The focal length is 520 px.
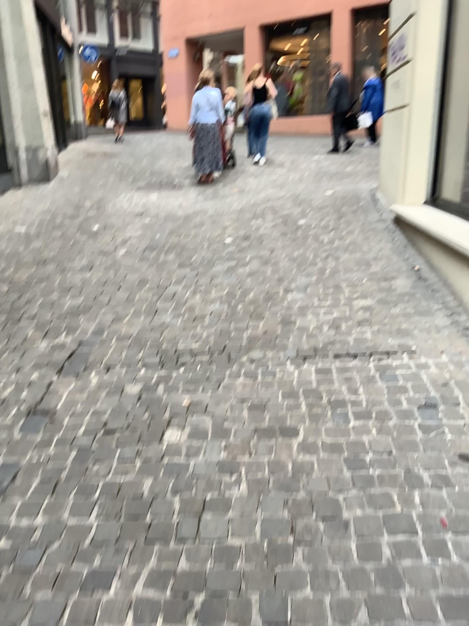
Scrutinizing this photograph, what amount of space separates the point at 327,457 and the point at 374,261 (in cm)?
248

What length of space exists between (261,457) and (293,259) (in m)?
2.58

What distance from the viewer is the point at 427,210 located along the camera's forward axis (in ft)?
13.7

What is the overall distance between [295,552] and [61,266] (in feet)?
11.1

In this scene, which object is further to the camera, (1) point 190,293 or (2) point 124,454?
(1) point 190,293

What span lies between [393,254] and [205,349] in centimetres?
211

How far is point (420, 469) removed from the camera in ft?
6.44

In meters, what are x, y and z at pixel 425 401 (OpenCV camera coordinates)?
(0.87, 0.43, 2.37)

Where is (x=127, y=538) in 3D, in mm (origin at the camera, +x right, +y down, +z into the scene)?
(-356, 774, 1749)

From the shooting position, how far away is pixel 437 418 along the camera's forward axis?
7.35 feet

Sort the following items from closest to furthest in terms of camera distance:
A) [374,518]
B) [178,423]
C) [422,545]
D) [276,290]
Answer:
[422,545]
[374,518]
[178,423]
[276,290]

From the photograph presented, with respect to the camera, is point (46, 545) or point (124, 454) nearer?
point (46, 545)

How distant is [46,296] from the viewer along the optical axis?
156 inches

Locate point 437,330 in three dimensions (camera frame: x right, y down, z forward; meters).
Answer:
(1.18, 0.14, 3.04)

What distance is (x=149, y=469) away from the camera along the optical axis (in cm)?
207

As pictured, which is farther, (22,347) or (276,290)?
(276,290)

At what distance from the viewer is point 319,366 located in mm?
2750

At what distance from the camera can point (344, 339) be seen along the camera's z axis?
302cm

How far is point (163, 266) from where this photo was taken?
4.34 m

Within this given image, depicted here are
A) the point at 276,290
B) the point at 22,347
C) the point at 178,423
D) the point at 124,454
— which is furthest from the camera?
the point at 276,290

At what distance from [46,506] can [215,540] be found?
25.5 inches

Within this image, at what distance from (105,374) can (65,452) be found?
0.68 m

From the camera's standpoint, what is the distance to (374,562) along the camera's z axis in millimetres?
1598
